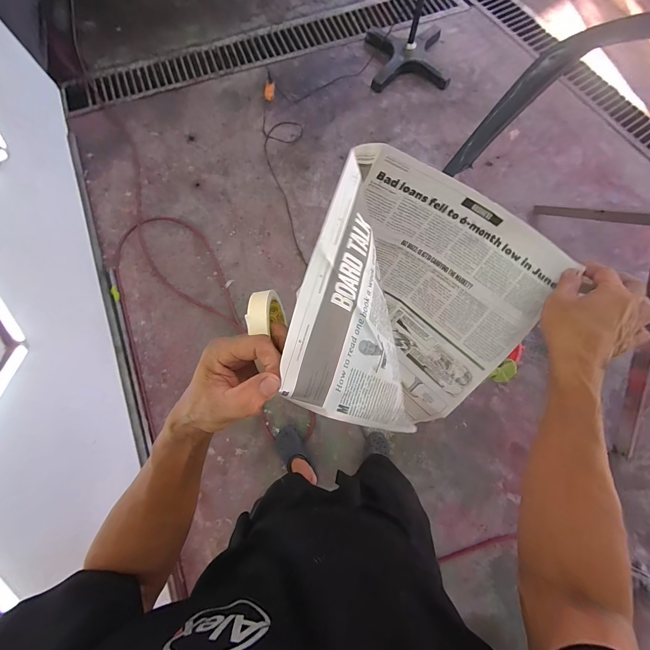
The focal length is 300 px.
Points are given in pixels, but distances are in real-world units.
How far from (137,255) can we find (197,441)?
1614 millimetres

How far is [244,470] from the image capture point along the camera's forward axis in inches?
52.91

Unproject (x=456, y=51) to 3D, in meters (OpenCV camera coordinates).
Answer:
(0.907, -1.884, 2.090)

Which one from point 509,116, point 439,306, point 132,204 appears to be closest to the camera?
point 439,306

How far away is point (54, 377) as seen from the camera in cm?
110.5

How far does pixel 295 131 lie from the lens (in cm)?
181.0

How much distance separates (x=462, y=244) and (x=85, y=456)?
143.9cm

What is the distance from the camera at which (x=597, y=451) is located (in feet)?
0.972

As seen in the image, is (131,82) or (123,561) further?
(131,82)

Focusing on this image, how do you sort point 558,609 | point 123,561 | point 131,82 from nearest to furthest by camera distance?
point 558,609 < point 123,561 < point 131,82

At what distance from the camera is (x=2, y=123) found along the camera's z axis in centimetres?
122.8

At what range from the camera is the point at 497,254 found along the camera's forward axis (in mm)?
416

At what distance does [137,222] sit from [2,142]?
22.35 inches

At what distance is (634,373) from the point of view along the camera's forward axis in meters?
1.086

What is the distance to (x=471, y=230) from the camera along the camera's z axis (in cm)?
41.5

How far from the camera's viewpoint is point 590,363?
1.022 ft

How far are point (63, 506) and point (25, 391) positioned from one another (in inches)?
15.28

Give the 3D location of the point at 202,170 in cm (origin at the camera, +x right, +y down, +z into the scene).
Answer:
(-69.1, -87.0, 171.3)

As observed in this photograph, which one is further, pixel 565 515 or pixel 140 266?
pixel 140 266

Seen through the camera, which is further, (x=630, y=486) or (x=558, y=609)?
(x=630, y=486)

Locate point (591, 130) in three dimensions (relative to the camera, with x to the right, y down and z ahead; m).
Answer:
(1.637, -1.192, 1.863)

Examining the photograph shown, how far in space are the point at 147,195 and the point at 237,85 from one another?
95.5cm

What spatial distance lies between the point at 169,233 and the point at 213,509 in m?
1.381
